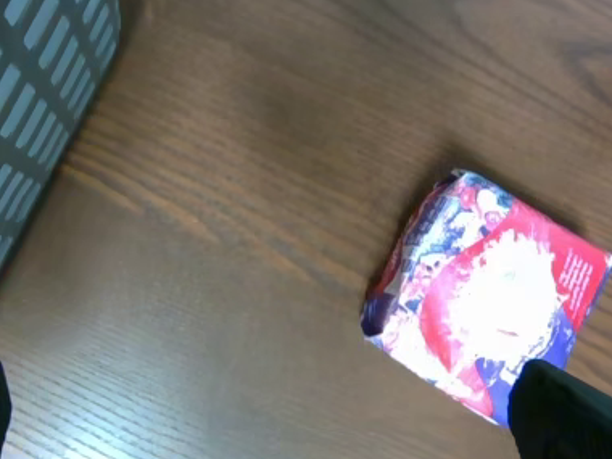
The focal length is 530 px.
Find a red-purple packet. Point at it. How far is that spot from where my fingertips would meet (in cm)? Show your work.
Where the fingertips would meet: pixel (252, 389), depth ≈ 9.5 cm
Red-purple packet: pixel (482, 298), depth ≈ 32.2 cm
Ahead = object depth - fingertip depth = 32.2 - 9.5 = 22.7 cm
Right of the fingertips ≈ 13.9 cm
Down from the fingertips ≈ 2.5 cm
Distance = sqrt(ahead^2 + right^2 + down^2) = sqrt(22.7^2 + 13.9^2 + 2.5^2) = 26.7 cm
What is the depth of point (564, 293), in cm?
32.9
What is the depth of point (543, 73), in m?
0.420
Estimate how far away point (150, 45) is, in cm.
40.0
